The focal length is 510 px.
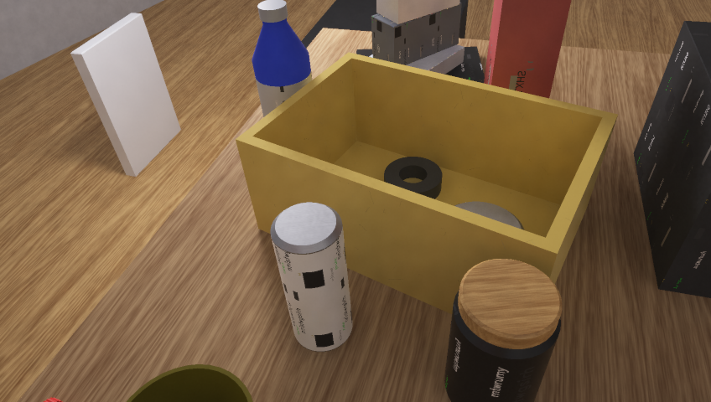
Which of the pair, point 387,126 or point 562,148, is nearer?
point 562,148

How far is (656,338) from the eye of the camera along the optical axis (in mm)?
437

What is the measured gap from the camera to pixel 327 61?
851 mm

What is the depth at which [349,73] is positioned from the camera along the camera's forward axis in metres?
0.601

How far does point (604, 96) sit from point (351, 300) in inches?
19.36

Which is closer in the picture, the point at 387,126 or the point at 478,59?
the point at 387,126

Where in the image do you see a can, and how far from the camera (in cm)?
(313, 274), 37.2 cm

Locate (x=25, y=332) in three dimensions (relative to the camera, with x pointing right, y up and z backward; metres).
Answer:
(-1.044, -0.415, -1.619)

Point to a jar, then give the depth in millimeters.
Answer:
(501, 332), 311 millimeters

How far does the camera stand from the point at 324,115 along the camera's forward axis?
585 mm

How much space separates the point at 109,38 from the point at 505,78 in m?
1.801

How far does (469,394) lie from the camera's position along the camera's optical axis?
1.201ft

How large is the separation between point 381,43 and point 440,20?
9.3 centimetres

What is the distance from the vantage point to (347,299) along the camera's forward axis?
1.381 feet

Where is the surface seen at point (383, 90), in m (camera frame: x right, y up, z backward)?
(0.033, 0.129, -0.598)

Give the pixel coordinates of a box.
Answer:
[415,36]

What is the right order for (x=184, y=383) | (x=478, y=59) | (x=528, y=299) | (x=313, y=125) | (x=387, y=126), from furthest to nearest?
(x=478, y=59) > (x=387, y=126) > (x=313, y=125) > (x=184, y=383) > (x=528, y=299)

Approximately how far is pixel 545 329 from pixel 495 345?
0.031 m

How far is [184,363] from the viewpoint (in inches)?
17.51

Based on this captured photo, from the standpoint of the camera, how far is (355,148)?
65.9 cm
